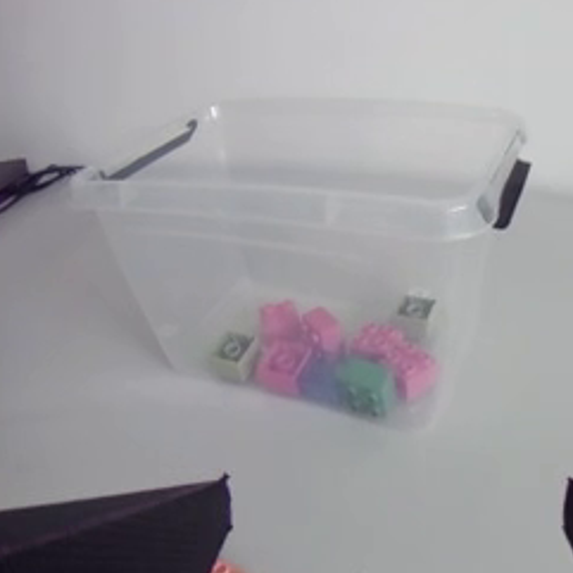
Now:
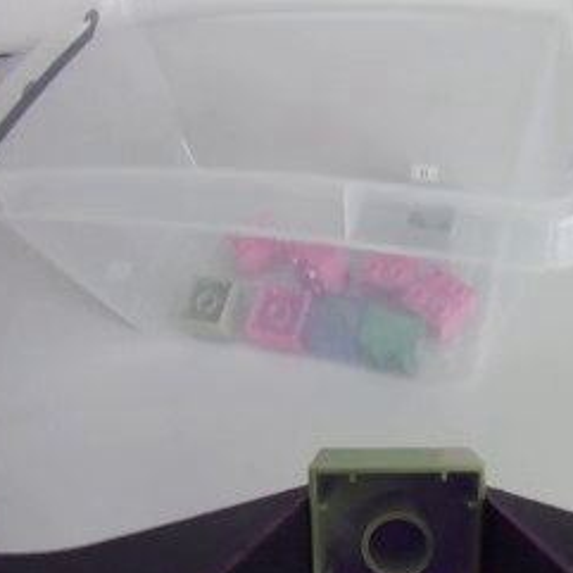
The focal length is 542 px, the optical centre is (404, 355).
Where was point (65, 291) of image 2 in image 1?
[119, 337]
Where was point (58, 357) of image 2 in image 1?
[101, 378]
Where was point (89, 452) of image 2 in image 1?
[106, 443]
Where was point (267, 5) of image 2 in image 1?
[316, 144]
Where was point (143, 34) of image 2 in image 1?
[226, 152]
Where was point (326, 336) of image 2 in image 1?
[317, 373]
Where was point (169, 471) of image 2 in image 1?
[169, 464]
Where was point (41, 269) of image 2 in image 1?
[103, 321]
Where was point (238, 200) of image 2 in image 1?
[273, 205]
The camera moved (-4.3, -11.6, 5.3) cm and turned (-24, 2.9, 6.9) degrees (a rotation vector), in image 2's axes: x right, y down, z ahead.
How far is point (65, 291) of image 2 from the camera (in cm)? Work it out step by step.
In image 1: (119, 337)
Lens distortion: too large to triangulate
Depth by eye ~ 34.9 cm
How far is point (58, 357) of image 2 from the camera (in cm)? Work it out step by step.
In image 1: (101, 378)
Lens distortion: too large to triangulate
Depth by eye ~ 32.3 cm
